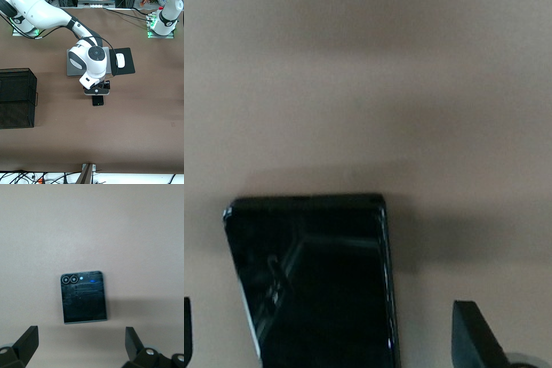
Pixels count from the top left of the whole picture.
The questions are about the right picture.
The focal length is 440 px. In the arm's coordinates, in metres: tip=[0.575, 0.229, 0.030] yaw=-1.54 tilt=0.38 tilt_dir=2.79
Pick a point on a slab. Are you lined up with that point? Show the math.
Slab: pixel (313, 310)
Going straight down, the gripper lands at: (337, 257)
Error right in the image ≈ -0.012 m
Error up in the image ≈ -0.033 m
Image right, in the arm's axes = (cos(yaw), sin(yaw)) = (cos(-1.54), sin(-1.54)) = (0.031, -1.000)
Image up, in the arm's axes = (-sin(yaw), cos(yaw)) = (1.000, 0.031)
Move = error right · image right + error up · image up = -0.012 · (0.031, -1.000) + (-0.033) · (1.000, 0.031) = (-0.033, 0.011) m
Target = tip + move = (0.575, 0.229) + (-0.033, 0.011) = (0.542, 0.240) m
Length of the move = √((-0.033)² + 0.011²) = 0.035 m
Lined up (within 0.02 m)? 0.035 ≥ 0.02, so no
